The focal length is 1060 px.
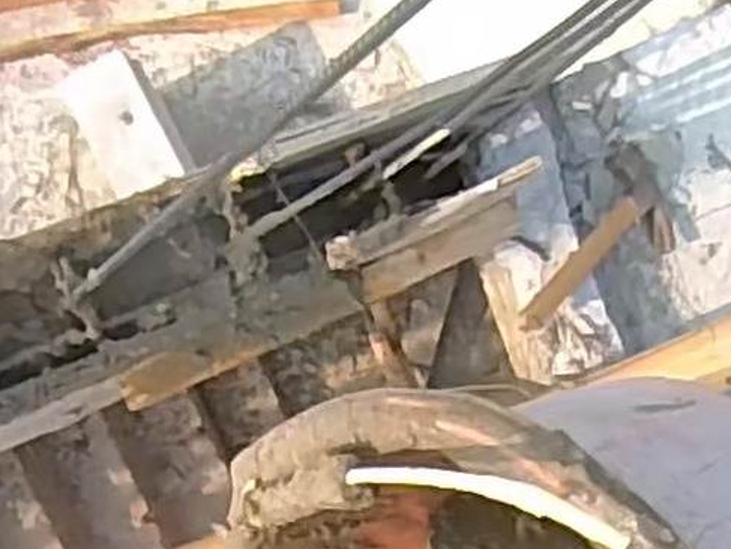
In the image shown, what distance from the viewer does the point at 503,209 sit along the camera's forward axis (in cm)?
103.9

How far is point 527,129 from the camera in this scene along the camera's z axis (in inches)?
46.80

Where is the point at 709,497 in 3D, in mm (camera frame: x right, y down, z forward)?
(134, 87, 409)

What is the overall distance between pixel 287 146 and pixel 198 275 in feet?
0.457

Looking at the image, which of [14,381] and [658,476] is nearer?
[658,476]

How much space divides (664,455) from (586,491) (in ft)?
0.298

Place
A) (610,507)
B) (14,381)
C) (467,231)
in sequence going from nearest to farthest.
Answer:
(610,507) < (14,381) < (467,231)

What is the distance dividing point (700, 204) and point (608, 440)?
891 mm

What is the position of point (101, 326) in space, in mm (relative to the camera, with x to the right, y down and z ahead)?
(-220, 43, 872)

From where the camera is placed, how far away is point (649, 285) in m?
1.241

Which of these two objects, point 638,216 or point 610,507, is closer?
point 610,507

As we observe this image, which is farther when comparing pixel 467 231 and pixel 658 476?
pixel 467 231

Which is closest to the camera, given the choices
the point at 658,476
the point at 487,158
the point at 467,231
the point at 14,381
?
the point at 658,476

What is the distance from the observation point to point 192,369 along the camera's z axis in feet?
3.243

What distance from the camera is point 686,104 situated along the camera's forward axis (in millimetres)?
1250

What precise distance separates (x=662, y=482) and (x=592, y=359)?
76.7 centimetres

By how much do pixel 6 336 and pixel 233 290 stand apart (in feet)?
0.637

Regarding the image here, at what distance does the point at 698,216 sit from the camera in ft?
4.105

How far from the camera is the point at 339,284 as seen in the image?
99.5 centimetres

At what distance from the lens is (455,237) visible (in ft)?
3.315

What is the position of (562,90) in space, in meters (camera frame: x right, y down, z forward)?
(0.223, -0.207, 1.243)

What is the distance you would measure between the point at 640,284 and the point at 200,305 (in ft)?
1.880

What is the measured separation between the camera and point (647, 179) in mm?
1224
